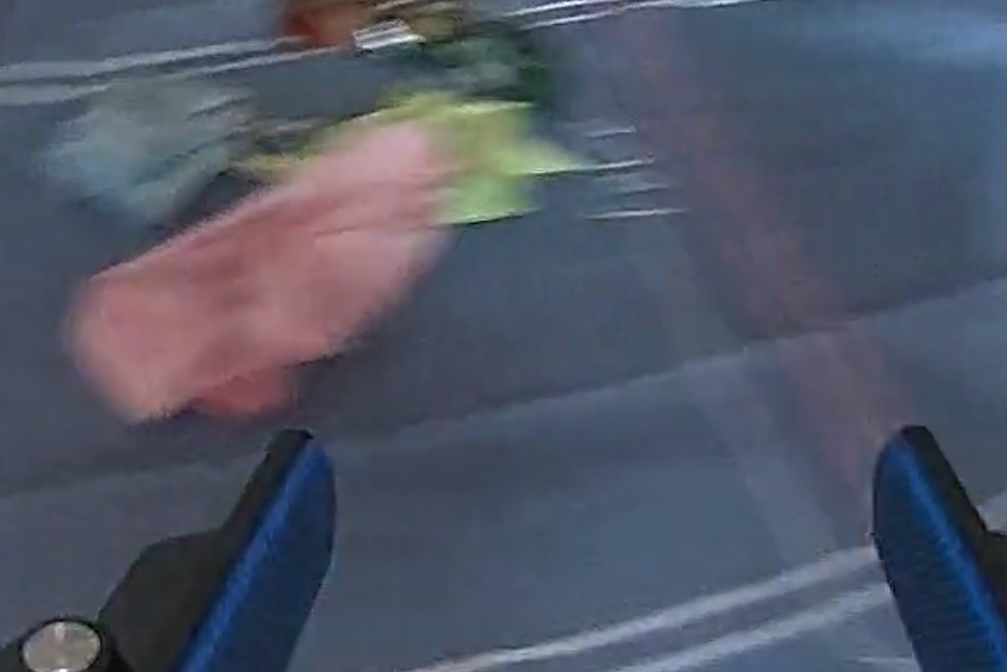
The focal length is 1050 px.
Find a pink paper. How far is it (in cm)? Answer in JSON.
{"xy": [202, 323], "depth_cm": 30.0}
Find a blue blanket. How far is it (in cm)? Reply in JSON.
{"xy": [946, 124], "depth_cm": 43.6}
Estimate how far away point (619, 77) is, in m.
0.452
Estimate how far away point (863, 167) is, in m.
0.413
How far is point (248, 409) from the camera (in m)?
0.306
